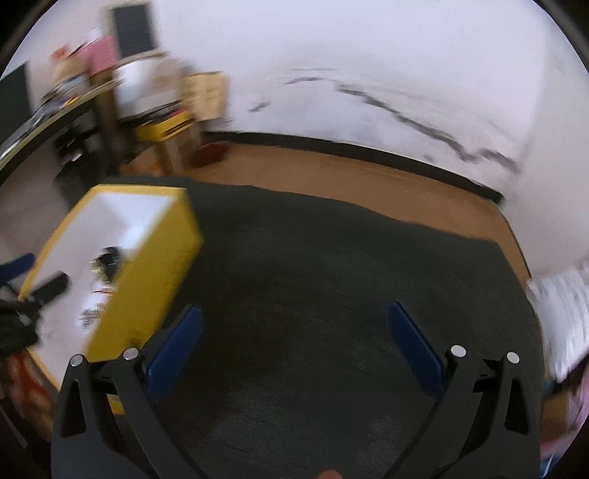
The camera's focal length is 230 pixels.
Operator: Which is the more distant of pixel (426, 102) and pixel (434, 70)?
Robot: Pixel (426, 102) is the farther one.
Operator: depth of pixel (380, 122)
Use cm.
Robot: 122.9 centimeters from the camera.
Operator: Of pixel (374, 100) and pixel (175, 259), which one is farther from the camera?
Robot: Pixel (374, 100), it's more distant.
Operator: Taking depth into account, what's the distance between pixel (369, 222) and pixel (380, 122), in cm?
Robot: The distance is about 117.3 centimeters.
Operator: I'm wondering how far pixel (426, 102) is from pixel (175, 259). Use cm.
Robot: Close to 151.0 centimeters.
